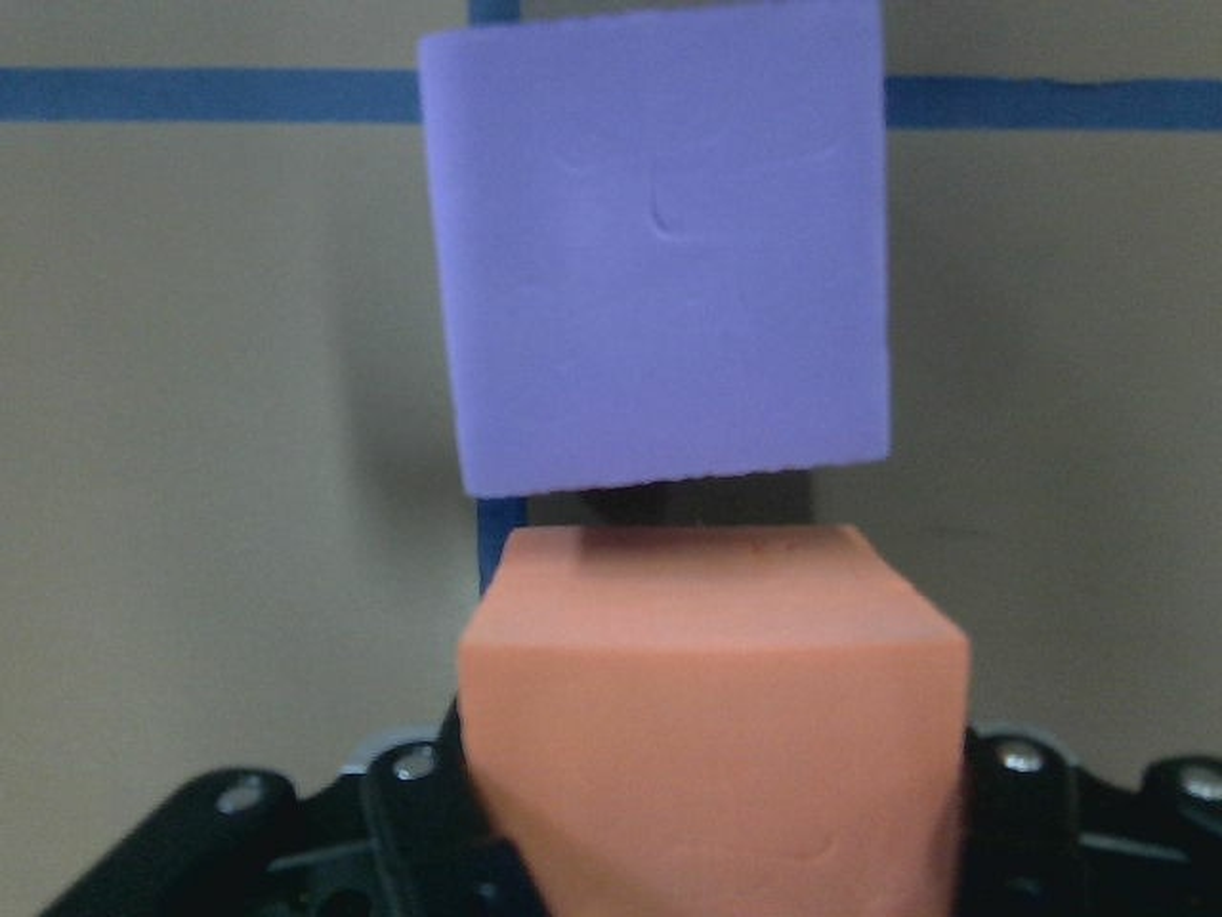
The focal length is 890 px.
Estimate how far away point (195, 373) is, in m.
0.179
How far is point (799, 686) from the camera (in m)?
0.114
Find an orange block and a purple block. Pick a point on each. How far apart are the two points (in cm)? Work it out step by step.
Orange block: pixel (716, 726), depth ≈ 11.4 cm
Purple block: pixel (659, 268), depth ≈ 11.4 cm
Offset in the image plane ≈ 5.9 cm
Depth offset = 11.4 - 11.4 = 0.0 cm
Total distance = √(offset in the image plane² + depth offset²) = √(5.9² + 0.0²) = 5.9 cm
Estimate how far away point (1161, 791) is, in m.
0.099
